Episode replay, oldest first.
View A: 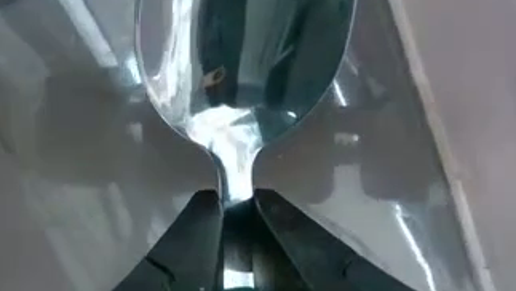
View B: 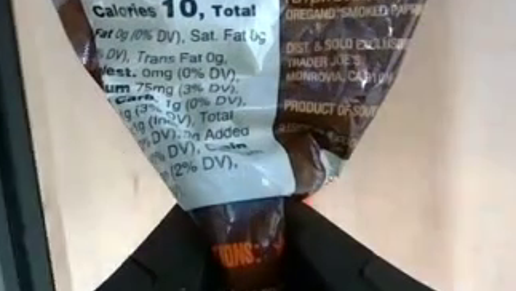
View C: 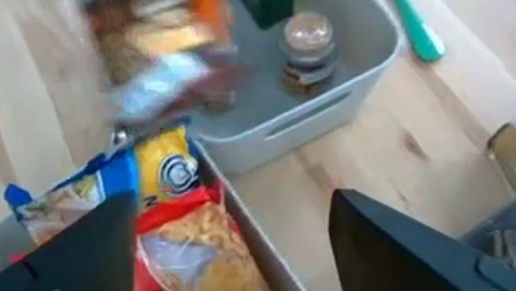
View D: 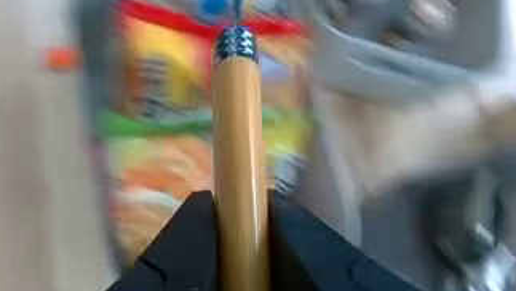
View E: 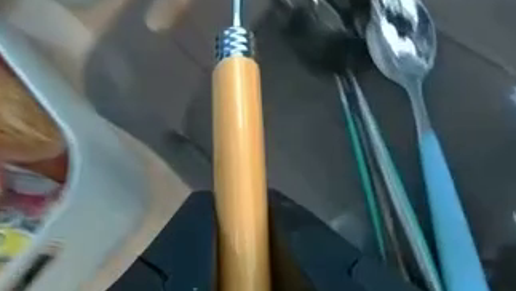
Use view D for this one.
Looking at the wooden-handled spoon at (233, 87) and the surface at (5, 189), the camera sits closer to the wooden-handled spoon at (233, 87).
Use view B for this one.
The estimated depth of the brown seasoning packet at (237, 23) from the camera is eight centimetres.
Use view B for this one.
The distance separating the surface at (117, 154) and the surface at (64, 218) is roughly three centimetres.
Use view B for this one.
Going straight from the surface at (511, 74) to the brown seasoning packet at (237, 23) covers twelve centimetres.
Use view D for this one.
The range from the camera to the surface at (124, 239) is twenty-seven centimetres.
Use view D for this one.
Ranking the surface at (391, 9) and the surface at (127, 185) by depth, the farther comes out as the surface at (391, 9).
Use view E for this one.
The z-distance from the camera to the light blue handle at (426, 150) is twenty-three centimetres.
